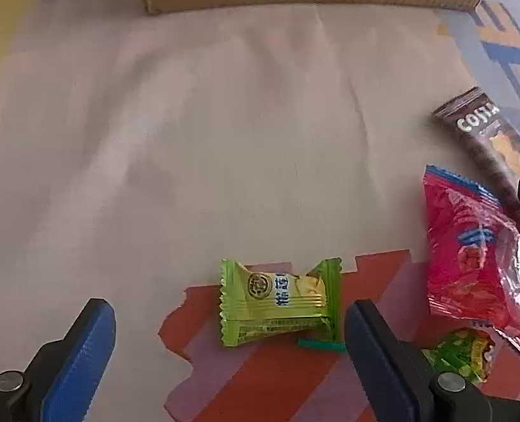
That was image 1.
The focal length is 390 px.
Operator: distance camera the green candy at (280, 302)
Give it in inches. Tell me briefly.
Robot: I'd say 5.0 in.
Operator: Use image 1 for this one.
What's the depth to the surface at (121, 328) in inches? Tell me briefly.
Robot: Close to 5.2 in.
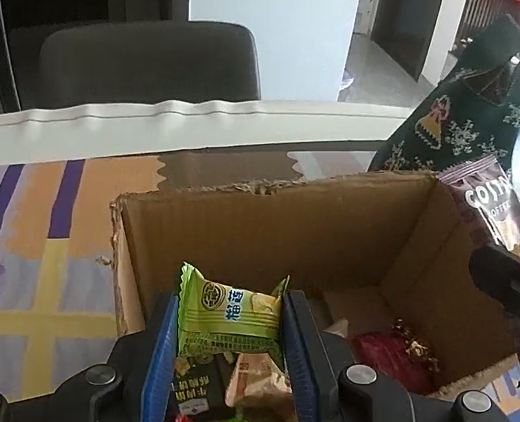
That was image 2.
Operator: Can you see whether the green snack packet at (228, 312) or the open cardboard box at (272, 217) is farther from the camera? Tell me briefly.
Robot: It's the open cardboard box.
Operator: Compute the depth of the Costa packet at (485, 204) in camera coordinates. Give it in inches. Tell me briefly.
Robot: It's about 9.4 in away.
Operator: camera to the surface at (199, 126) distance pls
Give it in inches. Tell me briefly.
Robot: Roughly 21.4 in.
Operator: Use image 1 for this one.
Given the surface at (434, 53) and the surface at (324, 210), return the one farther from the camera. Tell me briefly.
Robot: The more distant is the surface at (434, 53).
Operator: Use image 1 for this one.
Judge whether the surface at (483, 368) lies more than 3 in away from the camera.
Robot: Yes
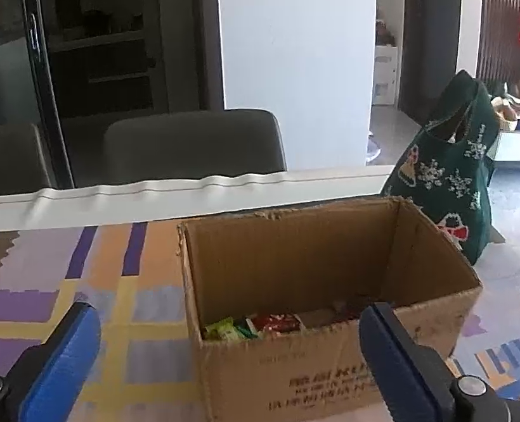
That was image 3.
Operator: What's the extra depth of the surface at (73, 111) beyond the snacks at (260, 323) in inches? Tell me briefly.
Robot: 108.0 in more distance.
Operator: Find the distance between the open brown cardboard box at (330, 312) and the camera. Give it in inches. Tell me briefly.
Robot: Maybe 17.3 in.
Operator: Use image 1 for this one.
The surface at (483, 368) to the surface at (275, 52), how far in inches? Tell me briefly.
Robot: Estimated: 6.8 in.
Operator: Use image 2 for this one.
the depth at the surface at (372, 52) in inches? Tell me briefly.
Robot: The camera is 118.6 in from the surface at (372, 52).
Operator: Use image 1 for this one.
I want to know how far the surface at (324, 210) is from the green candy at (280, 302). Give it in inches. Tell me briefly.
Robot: Estimated: 1.8 in.
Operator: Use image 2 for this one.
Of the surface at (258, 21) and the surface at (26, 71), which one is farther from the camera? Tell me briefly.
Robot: The surface at (26, 71) is the farther one.
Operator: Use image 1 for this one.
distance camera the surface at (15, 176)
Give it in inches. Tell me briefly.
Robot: I'd say 6.0 in.
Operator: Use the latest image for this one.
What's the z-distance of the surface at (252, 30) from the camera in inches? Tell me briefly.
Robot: Maybe 50.8 in.
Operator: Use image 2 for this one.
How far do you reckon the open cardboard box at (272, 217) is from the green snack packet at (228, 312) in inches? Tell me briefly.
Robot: Best guess: 5.2 in.
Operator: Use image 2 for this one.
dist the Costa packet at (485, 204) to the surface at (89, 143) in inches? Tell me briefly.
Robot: Roughly 18.4 in.
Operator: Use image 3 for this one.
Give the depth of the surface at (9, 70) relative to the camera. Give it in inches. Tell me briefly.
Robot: Roughly 52.6 in from the viewpoint.
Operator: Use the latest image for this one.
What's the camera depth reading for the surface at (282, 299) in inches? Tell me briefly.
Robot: Maybe 16.6 in.
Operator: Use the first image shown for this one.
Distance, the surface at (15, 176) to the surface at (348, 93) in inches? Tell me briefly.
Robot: The distance is about 6.4 in.
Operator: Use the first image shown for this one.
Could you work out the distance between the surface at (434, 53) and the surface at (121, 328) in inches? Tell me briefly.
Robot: Close to 8.6 in.
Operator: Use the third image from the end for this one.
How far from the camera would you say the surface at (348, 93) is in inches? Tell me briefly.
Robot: Approximately 7.2 in.
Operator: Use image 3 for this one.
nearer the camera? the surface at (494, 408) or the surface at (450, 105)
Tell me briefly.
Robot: The surface at (494, 408) is in front.
